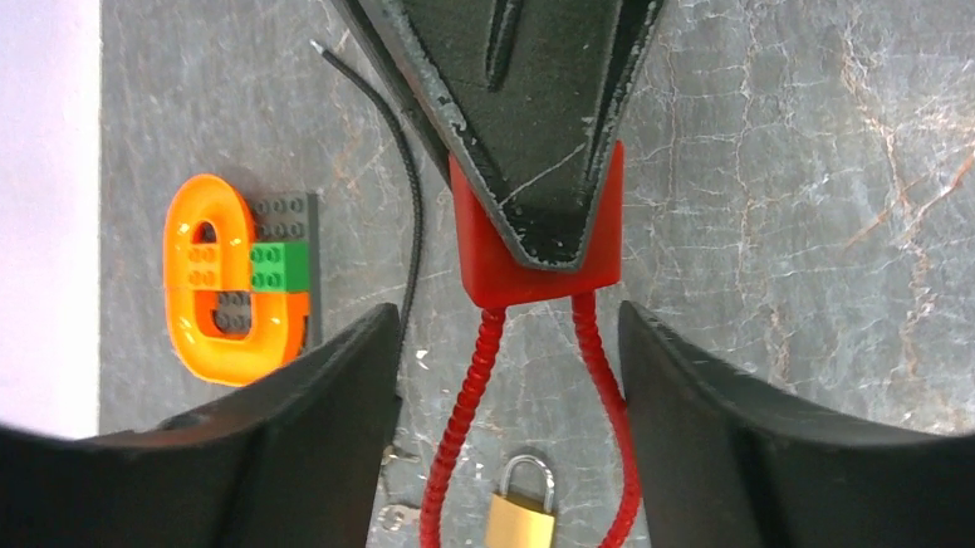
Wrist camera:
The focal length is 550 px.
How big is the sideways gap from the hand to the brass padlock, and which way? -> 0.2 cm right
